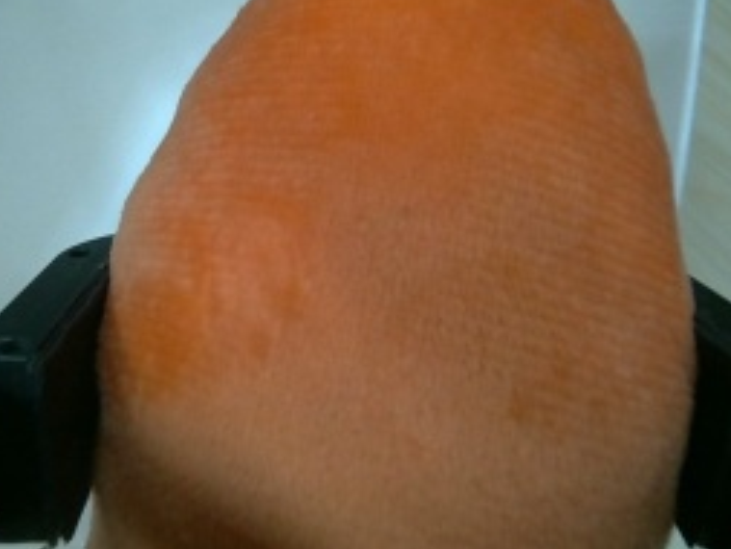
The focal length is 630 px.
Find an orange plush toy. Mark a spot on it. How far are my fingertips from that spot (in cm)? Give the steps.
Where the fingertips would meet: at (340, 261), depth ≈ 11.2 cm
Orange plush toy: at (403, 270), depth ≈ 6.5 cm
Forward = object depth − fingertip depth = 6.5 − 11.2 = -4.7 cm
Right of the fingertips ≈ 0.3 cm
Down from the fingertips ≈ -0.2 cm
Straight-line distance = √(forward² + right² + down²) = √((-4.7)² + 0.3² + (-0.2)²) = 4.7 cm
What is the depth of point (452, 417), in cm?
6.2
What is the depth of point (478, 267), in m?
0.064
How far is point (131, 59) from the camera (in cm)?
29.0
